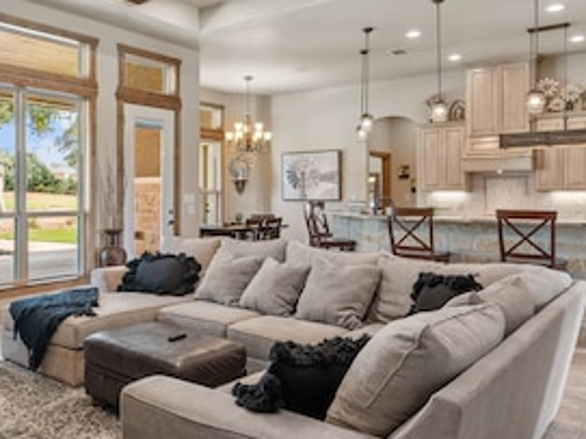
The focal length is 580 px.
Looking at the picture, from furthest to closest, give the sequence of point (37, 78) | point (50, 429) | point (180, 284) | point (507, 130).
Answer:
point (507, 130)
point (37, 78)
point (180, 284)
point (50, 429)

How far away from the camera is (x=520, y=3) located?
5.98 meters

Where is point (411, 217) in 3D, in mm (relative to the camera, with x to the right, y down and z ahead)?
(1143, -38, 6179)

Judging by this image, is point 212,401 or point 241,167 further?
point 241,167

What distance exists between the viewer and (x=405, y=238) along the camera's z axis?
6.03 meters

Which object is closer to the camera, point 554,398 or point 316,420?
point 316,420

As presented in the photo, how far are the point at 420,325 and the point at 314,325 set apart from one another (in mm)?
1846

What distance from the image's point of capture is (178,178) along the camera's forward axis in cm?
701

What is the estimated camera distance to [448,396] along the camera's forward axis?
1.61 m

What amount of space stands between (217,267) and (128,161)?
2.59 meters

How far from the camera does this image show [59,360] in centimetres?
360

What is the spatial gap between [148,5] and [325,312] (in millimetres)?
3997

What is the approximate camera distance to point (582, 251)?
213 inches

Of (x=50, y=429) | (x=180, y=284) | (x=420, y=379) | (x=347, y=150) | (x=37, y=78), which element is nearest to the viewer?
(x=420, y=379)

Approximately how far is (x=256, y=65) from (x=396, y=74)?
2349 millimetres

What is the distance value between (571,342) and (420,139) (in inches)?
246

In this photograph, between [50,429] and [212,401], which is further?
[50,429]

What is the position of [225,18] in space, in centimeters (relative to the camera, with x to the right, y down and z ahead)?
(-79, -228, 640)

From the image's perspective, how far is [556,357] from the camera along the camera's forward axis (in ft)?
9.32

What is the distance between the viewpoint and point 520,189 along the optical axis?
8623 mm

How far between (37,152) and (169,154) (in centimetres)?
178

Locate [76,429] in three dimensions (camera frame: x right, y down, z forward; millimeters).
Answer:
(-1147, 1099, 2941)

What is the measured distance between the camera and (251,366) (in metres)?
3.55
